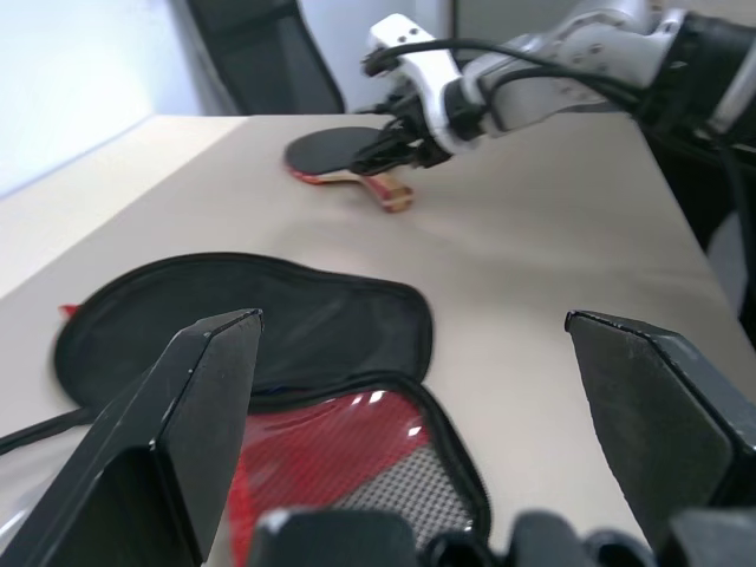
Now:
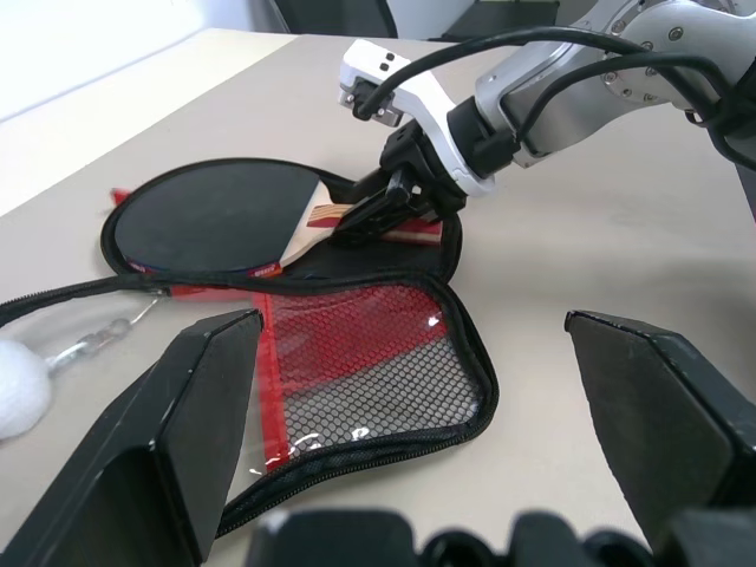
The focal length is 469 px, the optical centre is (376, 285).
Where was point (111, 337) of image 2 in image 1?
hidden
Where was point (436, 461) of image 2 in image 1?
out of view
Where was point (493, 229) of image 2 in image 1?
[460, 309]
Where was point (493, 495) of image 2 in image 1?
out of view
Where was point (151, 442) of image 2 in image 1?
on the gripper
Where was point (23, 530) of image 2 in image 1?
on the gripper
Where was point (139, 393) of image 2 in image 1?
on the gripper
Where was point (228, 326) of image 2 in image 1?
on the gripper
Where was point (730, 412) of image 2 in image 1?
on the gripper
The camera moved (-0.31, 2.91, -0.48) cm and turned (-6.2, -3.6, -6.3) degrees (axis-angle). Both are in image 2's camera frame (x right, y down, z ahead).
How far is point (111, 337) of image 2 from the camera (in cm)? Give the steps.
In image 1: hidden, so can't triangulate
Estimated depth ≈ 28.6 cm
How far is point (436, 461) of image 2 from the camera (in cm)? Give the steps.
In image 1: out of view, so can't triangulate
Estimated depth ≈ 21.7 cm
